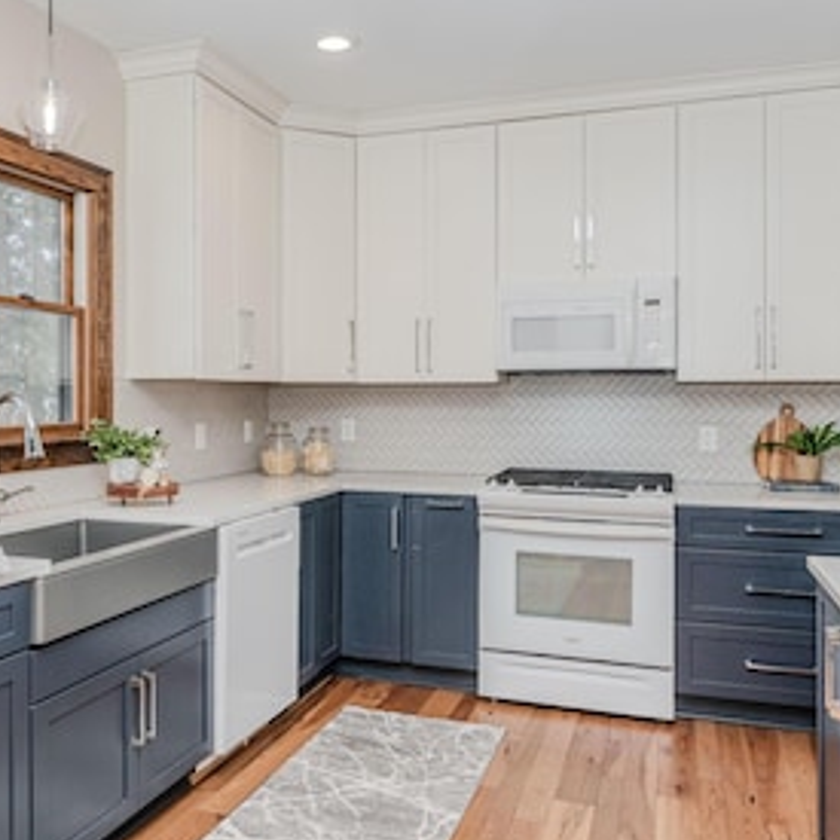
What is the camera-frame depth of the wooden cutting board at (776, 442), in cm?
398.6
